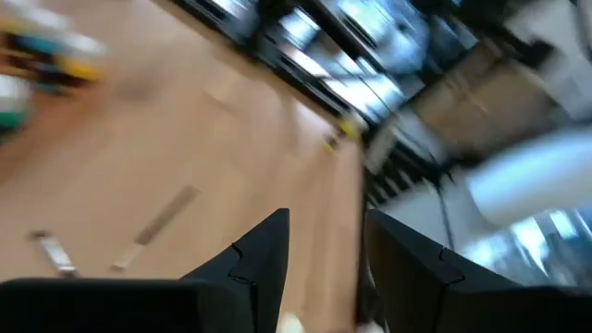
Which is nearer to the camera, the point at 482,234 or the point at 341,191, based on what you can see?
the point at 341,191

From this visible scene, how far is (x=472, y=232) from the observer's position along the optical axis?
9.286ft

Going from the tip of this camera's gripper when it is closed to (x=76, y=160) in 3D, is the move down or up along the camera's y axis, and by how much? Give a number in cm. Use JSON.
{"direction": "up", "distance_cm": 3.0}

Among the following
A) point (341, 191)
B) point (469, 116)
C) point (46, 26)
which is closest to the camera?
point (46, 26)

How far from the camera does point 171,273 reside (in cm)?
34.5

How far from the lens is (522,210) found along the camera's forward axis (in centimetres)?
302.8

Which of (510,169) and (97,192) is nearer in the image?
(97,192)

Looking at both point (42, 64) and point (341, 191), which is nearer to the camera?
point (42, 64)

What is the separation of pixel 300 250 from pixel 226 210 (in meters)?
0.132

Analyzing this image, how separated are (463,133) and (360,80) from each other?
3.176m

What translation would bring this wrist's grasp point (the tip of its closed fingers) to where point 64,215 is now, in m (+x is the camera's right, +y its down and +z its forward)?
(-0.259, 0.030, 0.205)

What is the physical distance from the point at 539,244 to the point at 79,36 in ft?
12.255

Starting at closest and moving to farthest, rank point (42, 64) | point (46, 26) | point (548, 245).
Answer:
1. point (46, 26)
2. point (42, 64)
3. point (548, 245)

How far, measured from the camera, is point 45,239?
0.295 metres

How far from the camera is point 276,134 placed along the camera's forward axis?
58.4cm

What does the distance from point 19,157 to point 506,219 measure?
3.788 meters

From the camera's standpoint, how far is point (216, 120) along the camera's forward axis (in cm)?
51.3

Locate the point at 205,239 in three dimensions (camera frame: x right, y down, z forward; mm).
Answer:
(-121, 91, 391)

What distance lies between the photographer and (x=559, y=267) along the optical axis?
102.46 inches

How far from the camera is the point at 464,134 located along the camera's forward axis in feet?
11.587

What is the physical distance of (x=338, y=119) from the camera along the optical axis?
0.751m

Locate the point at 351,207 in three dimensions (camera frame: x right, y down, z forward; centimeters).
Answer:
(10.6, 7.6, 59.9)

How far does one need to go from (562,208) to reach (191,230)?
11.910 feet

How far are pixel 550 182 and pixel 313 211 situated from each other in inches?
131.18

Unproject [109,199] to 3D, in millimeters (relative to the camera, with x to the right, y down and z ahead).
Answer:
(-222, 35, 349)

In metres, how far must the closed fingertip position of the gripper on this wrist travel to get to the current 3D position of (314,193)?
0.448

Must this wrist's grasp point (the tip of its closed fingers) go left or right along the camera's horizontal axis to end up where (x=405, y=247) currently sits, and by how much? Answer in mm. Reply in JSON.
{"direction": "right", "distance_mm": 17}
